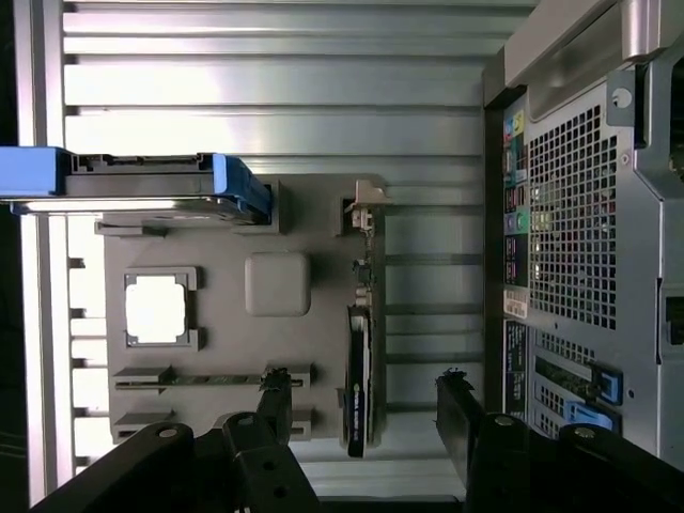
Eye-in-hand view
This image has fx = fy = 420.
Tell me how far it is between point (413, 432) and point (376, 166). Answer in inches. Answer: 8.5 inches
Can you measure point (244, 418) to point (131, 425)? Answer in inches. Answer: 9.8 inches
Camera-to-point (526, 388) range? Answer in inches. Answer: 12.7 inches
Please tell me the depth of point (413, 432) as seen from the camera. Answer in inches. Answer: 13.4 inches
